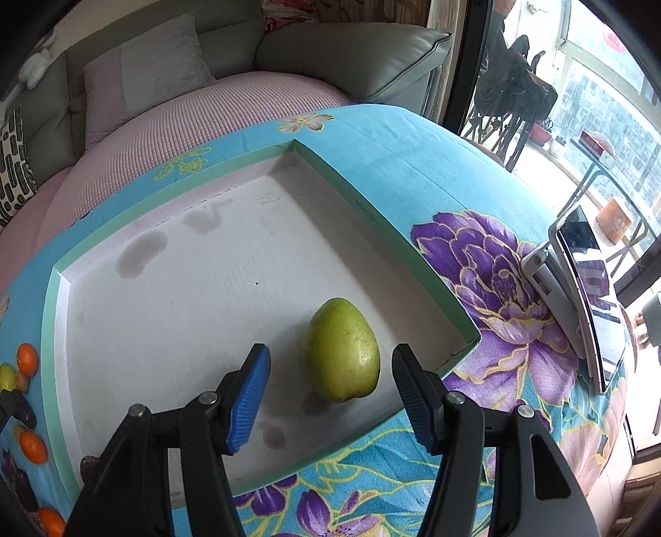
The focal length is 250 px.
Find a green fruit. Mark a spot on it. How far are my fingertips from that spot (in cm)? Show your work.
Where the fingertips would meet: at (331, 354), depth ≈ 12.9 cm
Green fruit: at (341, 347), depth ≈ 10.9 cm
Forward = object depth - fingertip depth = 10.9 - 12.9 = -2.0 cm
Right of the fingertips ≈ 0.4 cm
Down from the fingertips ≈ -0.9 cm
Straight-line distance = sqrt(forward^2 + right^2 + down^2) = sqrt((-2.0)^2 + 0.4^2 + (-0.9)^2) = 2.2 cm
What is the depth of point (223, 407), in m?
0.071
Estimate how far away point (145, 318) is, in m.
0.149
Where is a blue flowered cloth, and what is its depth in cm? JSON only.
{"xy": [467, 213], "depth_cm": 19.8}
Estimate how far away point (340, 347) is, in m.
0.109
